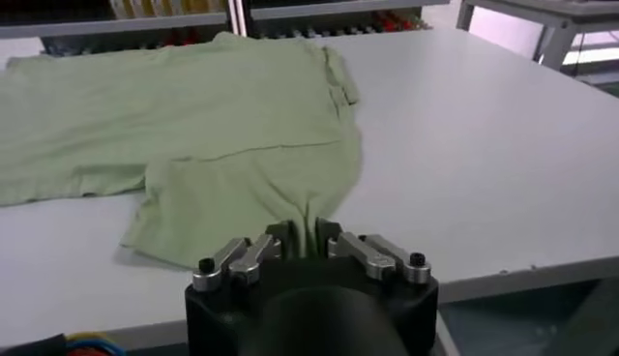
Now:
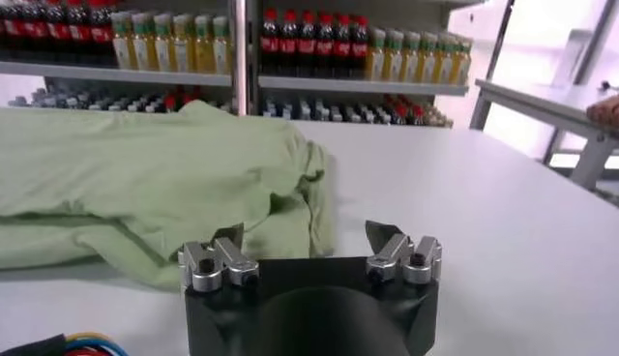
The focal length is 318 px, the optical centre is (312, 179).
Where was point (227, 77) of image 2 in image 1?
[222, 14]
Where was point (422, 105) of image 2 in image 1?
[409, 20]
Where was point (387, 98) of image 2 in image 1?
[375, 16]
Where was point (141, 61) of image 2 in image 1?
[136, 8]
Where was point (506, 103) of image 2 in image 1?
[487, 5]
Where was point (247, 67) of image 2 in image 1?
[241, 1]
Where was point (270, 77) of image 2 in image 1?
[262, 9]
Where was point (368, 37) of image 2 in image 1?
out of view
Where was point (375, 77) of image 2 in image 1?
out of view
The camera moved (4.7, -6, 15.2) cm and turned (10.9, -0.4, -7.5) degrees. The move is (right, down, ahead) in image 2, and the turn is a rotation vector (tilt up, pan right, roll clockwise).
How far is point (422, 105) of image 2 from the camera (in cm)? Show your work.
In image 1: (409, 20)
Lens distortion: small
Corrected for the turn = (409, 20) rotated by (-10.9, 0.4, 7.5) degrees = (420, 102)
Disparity in y = 102 − 105 = -3 px, too small to triangulate
Estimated depth ≈ 156.5 cm
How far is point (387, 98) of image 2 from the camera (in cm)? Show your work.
In image 1: (375, 16)
Lens distortion: small
Corrected for the turn = (375, 16) rotated by (-10.9, 0.4, 7.5) degrees = (388, 95)
Disparity in y = 95 − 98 = -3 px, too small to triangulate
Estimated depth ≈ 150.3 cm
